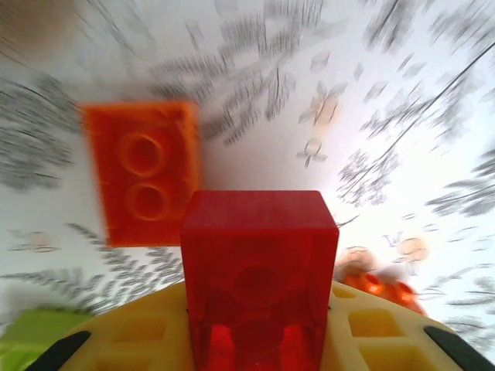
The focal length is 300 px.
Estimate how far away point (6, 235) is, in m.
0.13
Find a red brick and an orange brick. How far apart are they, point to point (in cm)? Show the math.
Red brick: at (259, 263), depth ~ 5.7 cm
Orange brick: at (143, 174), depth ~ 9.5 cm
Difference in the image plane ~ 4.0 cm
Depth difference = 9.5 - 5.7 = 3.8 cm
Total distance = sqrt(difference in the image plane**2 + depth difference**2) = sqrt(4.0**2 + 3.8**2) = 5.5 cm
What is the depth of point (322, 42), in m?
0.10
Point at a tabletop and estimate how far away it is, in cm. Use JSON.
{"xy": [309, 93], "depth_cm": 10.9}
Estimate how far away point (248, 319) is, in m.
0.06
